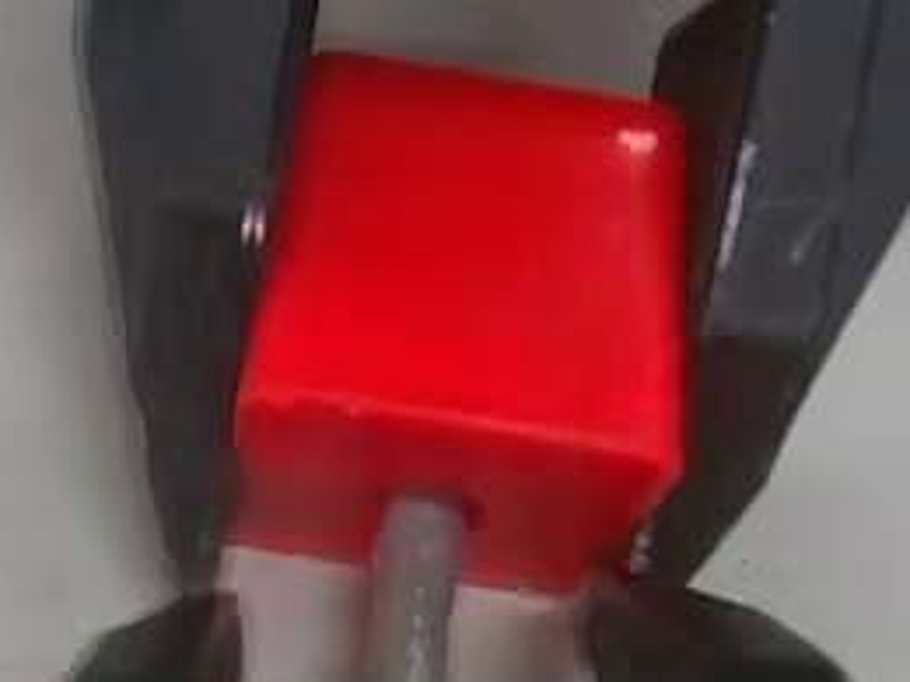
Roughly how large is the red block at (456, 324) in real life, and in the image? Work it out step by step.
Real span ~ 2.8 cm
Edge pixels: (262, 293), (680, 361)
Span in the image = sqrt((680 - 262)**2 + (361 - 293)**2) = 423 px
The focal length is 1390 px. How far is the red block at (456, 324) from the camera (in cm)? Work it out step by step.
Distance = focal length * real span / span in the image = 1390 * 2.8 / 423 = 9.2 cm
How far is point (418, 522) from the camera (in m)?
0.100
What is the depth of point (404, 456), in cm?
9.5
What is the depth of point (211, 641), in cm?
8.4
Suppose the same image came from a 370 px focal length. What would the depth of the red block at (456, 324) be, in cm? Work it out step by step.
Distance = focal length * real span / span in the image = 370 * 2.8 / 423 = 2.4 cm
